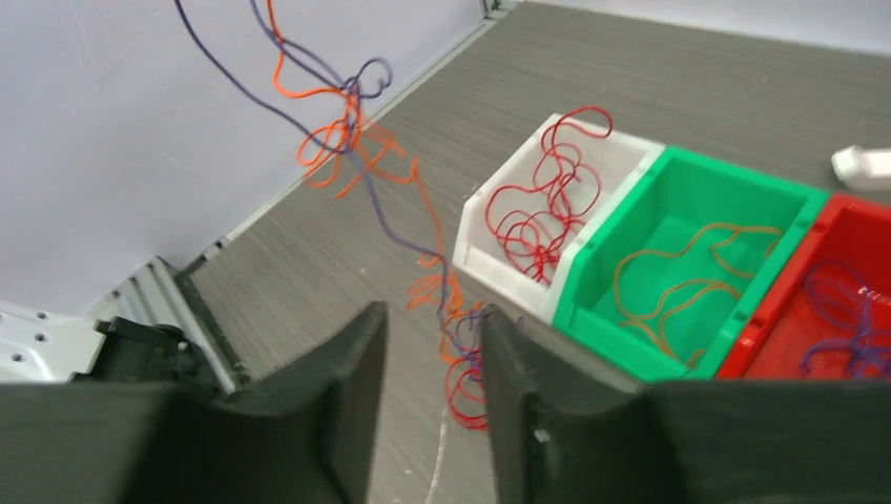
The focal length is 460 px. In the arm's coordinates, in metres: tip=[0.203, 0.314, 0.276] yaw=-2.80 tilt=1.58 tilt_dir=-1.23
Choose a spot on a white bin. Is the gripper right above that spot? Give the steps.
White bin: at (620, 154)
Where the gripper would land: (546, 494)
Gap right in the picture ≈ 0.120 m
Gap up in the picture ≈ 0.263 m
Picture right, in the arm's axes = (cos(yaw), sin(yaw)) = (cos(-2.80), sin(-2.80)) = (-0.942, -0.335)
Picture up, in the arm's axes = (-sin(yaw), cos(yaw)) = (0.335, -0.942)
Move = gap right × picture right + gap up × picture up = 0.120 × (-0.942, -0.335) + 0.263 × (0.335, -0.942) = (-0.025, -0.288) m
Goal = tip + move = (0.203, 0.314) + (-0.025, -0.288) = (0.178, 0.026) m
Distance to move = √((-0.025)² + (-0.288)²) = 0.289 m
Lined up (within 0.02 m)? 0.289 ≥ 0.02, so no
